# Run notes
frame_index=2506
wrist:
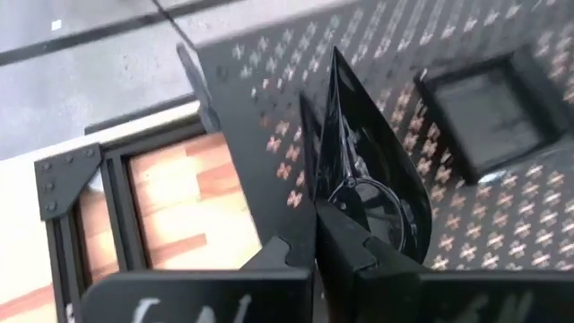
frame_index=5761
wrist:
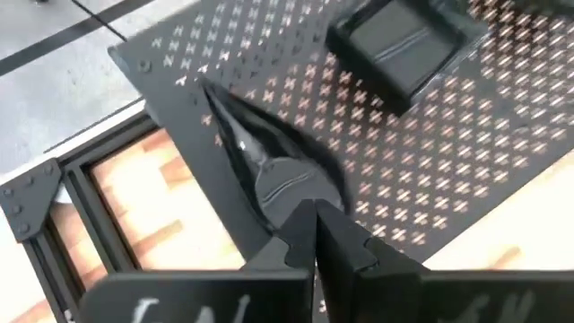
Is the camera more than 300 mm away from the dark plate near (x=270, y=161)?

nope

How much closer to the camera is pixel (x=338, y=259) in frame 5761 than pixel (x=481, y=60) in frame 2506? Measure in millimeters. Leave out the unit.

91

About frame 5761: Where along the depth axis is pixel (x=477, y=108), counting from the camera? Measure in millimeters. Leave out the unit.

183

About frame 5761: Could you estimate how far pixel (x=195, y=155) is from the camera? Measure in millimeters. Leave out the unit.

174

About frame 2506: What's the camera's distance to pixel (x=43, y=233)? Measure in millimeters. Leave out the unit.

264

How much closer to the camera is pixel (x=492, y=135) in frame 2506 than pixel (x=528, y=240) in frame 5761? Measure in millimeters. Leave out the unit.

148

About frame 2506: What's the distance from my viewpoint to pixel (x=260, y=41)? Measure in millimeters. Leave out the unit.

176

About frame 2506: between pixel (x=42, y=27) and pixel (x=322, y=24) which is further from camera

pixel (x=42, y=27)

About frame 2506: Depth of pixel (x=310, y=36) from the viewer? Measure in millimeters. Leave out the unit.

178

